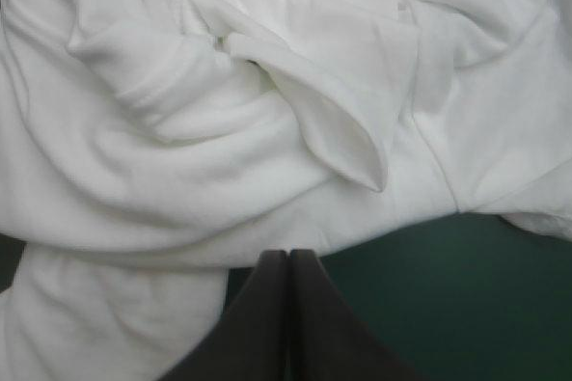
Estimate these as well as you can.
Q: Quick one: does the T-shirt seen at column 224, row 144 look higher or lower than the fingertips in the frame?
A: In the frame, the T-shirt seen at column 224, row 144 appears higher than the fingertips.
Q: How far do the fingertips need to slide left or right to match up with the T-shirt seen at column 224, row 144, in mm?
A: It comes to 23 mm to the left.
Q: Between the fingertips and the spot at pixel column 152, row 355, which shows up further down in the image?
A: The spot at pixel column 152, row 355 is further down in the image.
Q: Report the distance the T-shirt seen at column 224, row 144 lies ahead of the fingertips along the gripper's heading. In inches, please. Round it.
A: Looks like 2 in.
